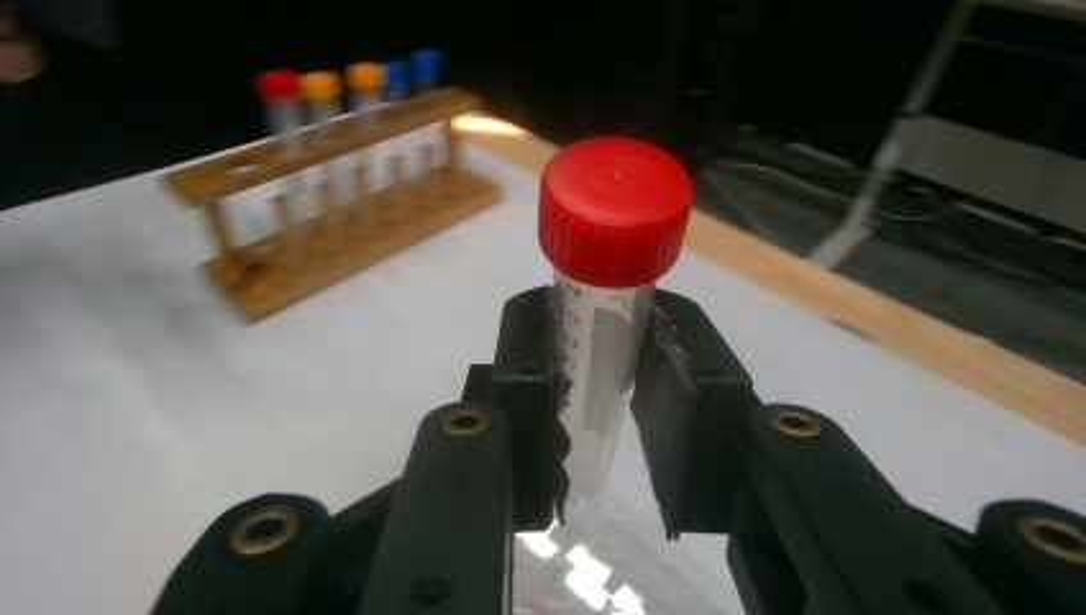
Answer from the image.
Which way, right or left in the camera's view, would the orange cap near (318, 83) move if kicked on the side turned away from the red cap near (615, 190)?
Right
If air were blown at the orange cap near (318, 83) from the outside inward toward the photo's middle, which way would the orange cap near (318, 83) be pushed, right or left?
Right
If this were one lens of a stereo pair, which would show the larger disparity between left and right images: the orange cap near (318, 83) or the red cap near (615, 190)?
The red cap
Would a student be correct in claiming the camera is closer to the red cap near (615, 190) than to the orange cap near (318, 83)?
Yes
